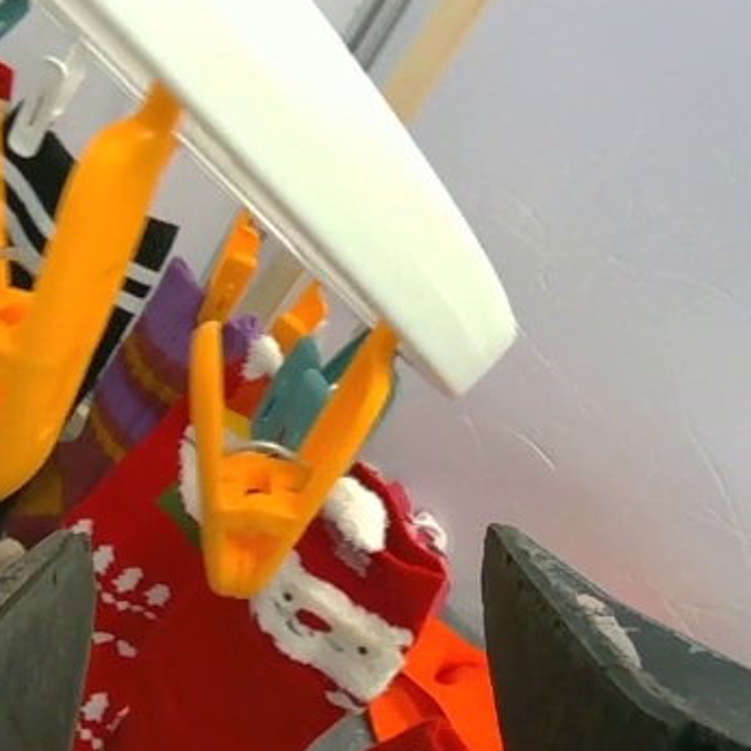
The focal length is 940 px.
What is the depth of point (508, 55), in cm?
80.4
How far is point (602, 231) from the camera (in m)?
0.802
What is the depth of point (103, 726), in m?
0.413
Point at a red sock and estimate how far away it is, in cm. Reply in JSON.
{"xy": [259, 669], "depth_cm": 32.2}
